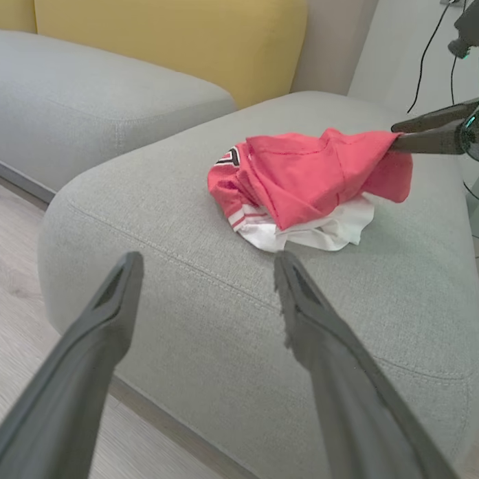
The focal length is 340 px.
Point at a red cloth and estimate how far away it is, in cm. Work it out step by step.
Location: (293, 174)
Endpoints: (209, 189), (412, 168)
Span in pixels = √((412 − 209)² + (189 − 168)²) = 204 px
Real span ≈ 22.3 cm
Distance = focal length × real span / span in pixels = 340 × 22.3 / 204 = 37.2 cm
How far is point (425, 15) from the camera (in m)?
1.17
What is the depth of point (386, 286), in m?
0.34
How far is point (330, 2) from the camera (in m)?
1.11
